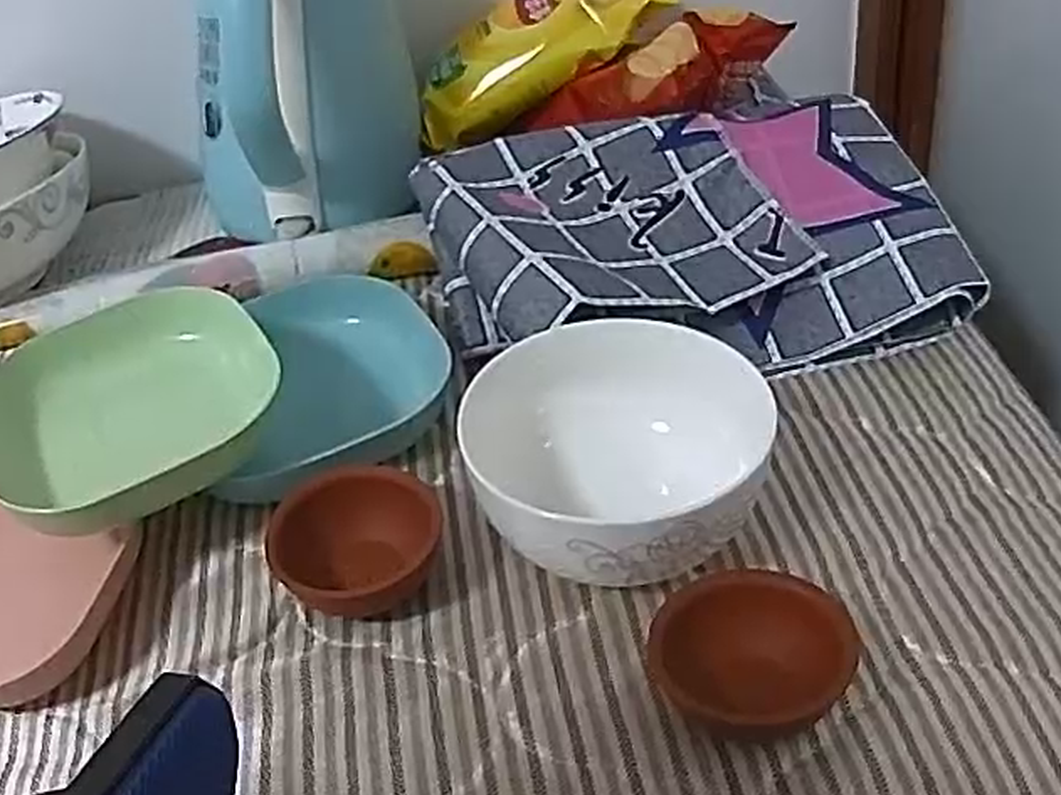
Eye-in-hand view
Pulling the small brown bowl at pixel 353,537 to centre it in the picture: is the leading edge its right or left side?
right
In photo terms, if a rope tied to the small brown bowl at pixel 353,537 is pulled rightwards, does the small brown bowl at pixel 353,537 move away from the centre or toward the centre?
toward the centre
